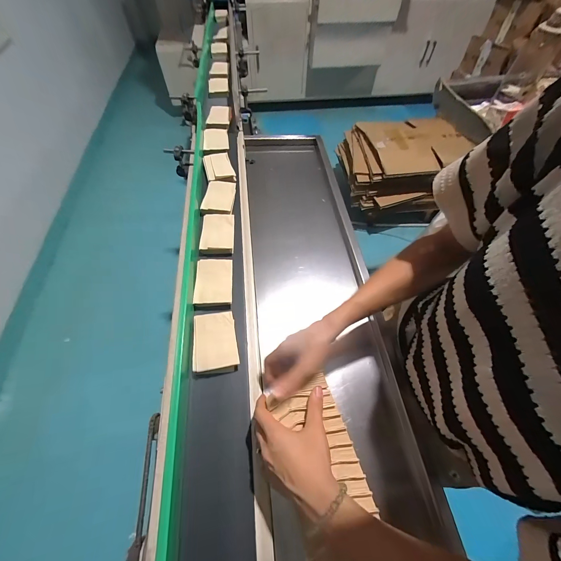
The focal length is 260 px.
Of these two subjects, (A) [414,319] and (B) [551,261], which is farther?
(A) [414,319]

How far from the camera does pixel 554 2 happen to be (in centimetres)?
140.1

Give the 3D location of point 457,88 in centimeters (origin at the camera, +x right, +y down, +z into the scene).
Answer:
(55.5, -60.1, 81.1)

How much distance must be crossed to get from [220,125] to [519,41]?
75.40 inches

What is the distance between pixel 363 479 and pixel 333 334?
187 millimetres

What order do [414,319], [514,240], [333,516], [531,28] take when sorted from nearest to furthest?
[514,240]
[333,516]
[414,319]
[531,28]

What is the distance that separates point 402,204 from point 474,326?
1.599 metres

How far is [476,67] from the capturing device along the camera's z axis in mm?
1879

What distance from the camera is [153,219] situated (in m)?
2.214

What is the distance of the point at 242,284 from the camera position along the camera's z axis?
59.4 cm

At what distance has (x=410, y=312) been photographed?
0.465 metres

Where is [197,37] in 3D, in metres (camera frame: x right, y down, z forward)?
(-0.467, -1.362, 1.450)

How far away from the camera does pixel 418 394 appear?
0.382 metres

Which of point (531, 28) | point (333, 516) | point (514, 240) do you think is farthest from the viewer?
point (531, 28)

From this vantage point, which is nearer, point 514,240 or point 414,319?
point 514,240

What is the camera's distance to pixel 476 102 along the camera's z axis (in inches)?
32.42

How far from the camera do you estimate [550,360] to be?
195 millimetres

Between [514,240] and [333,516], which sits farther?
[333,516]

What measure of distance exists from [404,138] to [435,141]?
0.175 meters

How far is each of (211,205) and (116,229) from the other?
6.246 ft

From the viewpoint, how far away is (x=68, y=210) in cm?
183.9

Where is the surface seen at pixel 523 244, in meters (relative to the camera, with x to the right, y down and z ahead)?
(0.204, -0.031, 0.217)

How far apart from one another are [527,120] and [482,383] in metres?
0.249
